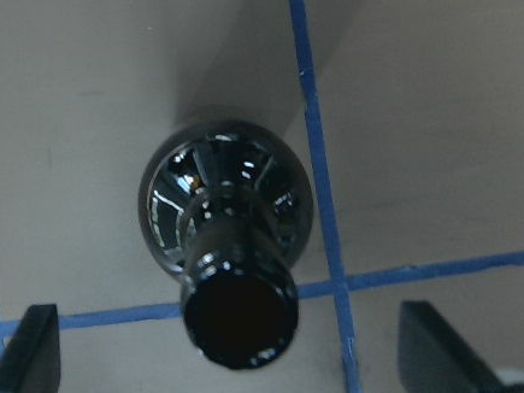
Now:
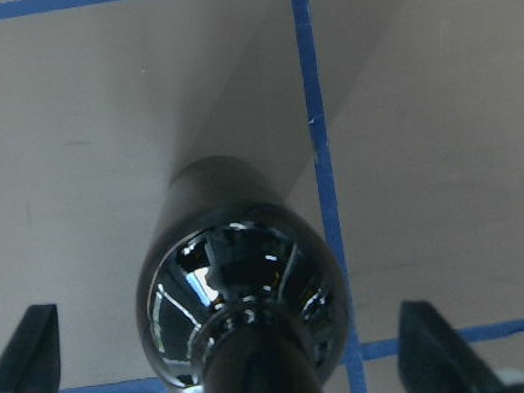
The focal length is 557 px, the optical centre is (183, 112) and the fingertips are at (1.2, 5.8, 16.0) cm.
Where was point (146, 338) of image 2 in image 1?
[150, 241]
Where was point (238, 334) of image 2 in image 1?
[218, 220]
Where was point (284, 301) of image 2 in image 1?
[260, 191]
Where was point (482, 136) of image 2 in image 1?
[458, 87]
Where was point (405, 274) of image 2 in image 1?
[386, 213]
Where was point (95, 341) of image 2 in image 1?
[108, 270]
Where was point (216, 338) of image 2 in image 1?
[196, 218]
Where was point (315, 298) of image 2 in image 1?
[284, 198]
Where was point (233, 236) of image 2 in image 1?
[216, 147]
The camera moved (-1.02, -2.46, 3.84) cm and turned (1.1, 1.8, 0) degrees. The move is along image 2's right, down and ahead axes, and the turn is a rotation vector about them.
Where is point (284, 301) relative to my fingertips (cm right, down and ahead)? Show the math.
In image 1: (260, 191)
Lens distortion: small
Corrected for the turn = (260, 191) rotated by (-1.1, -1.8, 0) degrees = (242, 202)
Disparity in y = 202 - 301 = -99 px
Pixels from centre = 202 - 112 = 90 px
Depth = (focal length * move down - pixels from centre * move ahead) / disparity = (557 * (-2.46) - 90 * 3.84) / (-99) = (-1370.22 - 345.6) / (-99) = -1715.82 / (-99) = 17.3 cm
Right of the camera = (x - centre x) * depth / focal length = (284 - 183) * 17.3 / 557 = 3.1 cm
Down from the camera = (y - centre y) * depth / focal length = (301 - 112) * 17.3 / 557 = 5.9 cm
Offset = (right, down, depth) - fingertips = (3.1, 5.9, 17.3) - (1.2, 5.8, 16.0) = (1.9, 0.1, 1.3) cm
If I closed now, would that point be between the fingertips? maybe
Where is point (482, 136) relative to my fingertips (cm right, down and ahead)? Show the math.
In image 1: (458, 87)
Lens distortion: small
Corrected for the turn = (458, 87) rotated by (-1.1, -1.8, 0) degrees = (436, 98)
Disparity in x = 436 - 482 = -46 px
Pixels from centre = 436 - 183 = 253 px
Depth = (focal length * move right - pixels from centre * move ahead) / disparity = (557 * (-1.02) - 253 * 3.84) / (-46) = (-568.14 - 971.52) / (-46) = -1539.66 / (-46) = 33.5 cm
Right of the camera = (x - centre x) * depth / focal length = (482 - 183) * 33.5 / 557 = 18.0 cm
Down from the camera = (y - centre y) * depth / focal length = (136 - 112) * 33.5 / 557 = 1.4 cm
Offset = (right, down, depth) - fingertips = (18.0, 1.4, 33.5) - (1.2, 5.8, 16.0) = (16.8, -4.4, 17.5) cm
If I closed now, would that point be between the fingertips? no
